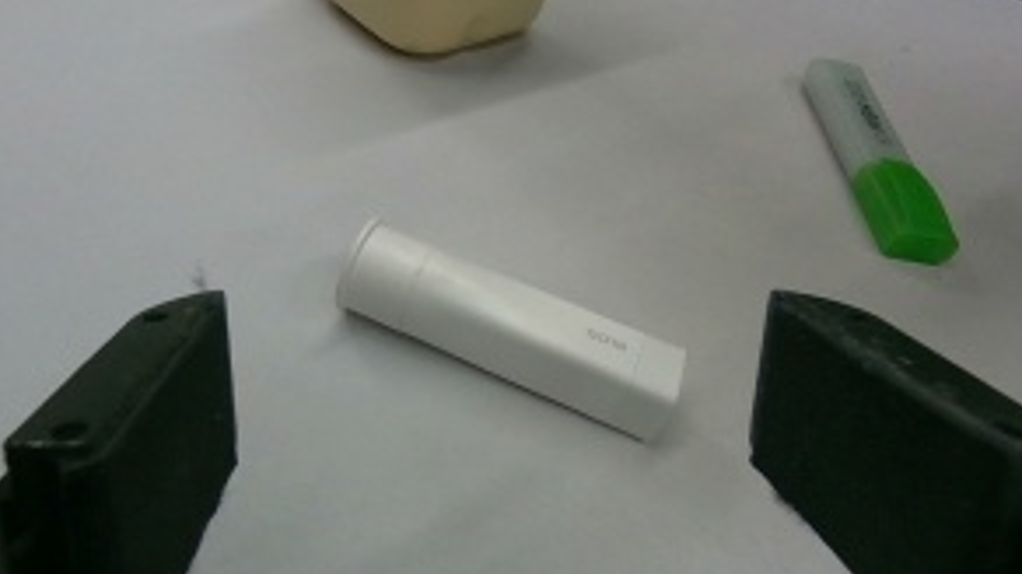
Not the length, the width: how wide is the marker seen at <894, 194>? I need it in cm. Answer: 2.4 centimeters
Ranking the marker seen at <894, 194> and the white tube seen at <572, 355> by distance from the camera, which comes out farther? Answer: The marker
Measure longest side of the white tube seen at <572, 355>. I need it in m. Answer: 0.088 meters
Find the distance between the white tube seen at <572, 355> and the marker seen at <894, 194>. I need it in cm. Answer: 16.2 centimeters
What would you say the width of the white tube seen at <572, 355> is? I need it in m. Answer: 0.023 meters
